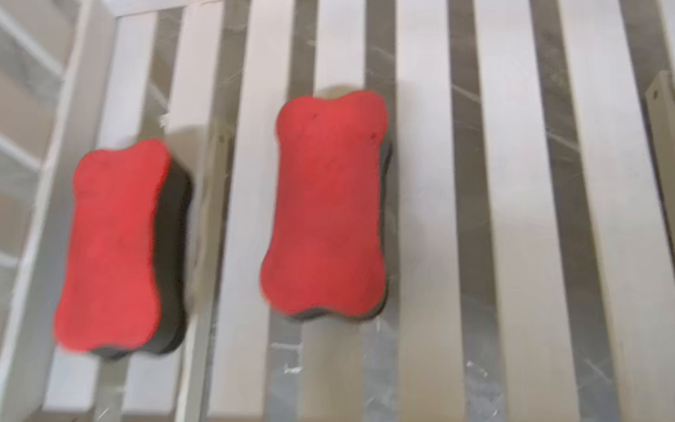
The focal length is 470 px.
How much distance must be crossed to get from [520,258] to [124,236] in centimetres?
13.0

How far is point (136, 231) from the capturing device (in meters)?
0.156

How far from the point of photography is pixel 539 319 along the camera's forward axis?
142 mm

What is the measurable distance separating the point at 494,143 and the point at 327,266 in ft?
0.242

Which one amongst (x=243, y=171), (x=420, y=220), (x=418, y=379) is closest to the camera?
(x=418, y=379)

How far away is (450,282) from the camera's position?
0.497 ft

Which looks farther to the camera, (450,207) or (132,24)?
(132,24)

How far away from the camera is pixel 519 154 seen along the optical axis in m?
0.165

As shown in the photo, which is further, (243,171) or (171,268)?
(243,171)

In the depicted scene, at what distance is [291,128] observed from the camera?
161mm

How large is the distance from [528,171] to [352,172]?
6.0 centimetres

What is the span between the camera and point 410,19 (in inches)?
7.74

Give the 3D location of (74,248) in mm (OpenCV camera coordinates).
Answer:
(-91, 12, 159)

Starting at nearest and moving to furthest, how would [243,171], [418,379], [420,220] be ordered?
[418,379], [420,220], [243,171]

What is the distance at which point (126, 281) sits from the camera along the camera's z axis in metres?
0.150

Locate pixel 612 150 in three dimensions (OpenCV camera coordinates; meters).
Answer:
(0.089, -0.018, 0.160)

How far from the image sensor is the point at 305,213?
0.148m

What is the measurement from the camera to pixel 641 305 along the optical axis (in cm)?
14.0

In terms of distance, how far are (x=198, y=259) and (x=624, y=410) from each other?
143 millimetres

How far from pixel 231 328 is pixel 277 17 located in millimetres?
126

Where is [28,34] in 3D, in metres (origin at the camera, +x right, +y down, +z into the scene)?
(-0.118, -0.062, 0.181)

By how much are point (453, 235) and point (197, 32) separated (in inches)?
5.57

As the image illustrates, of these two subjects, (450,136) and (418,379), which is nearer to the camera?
(418,379)
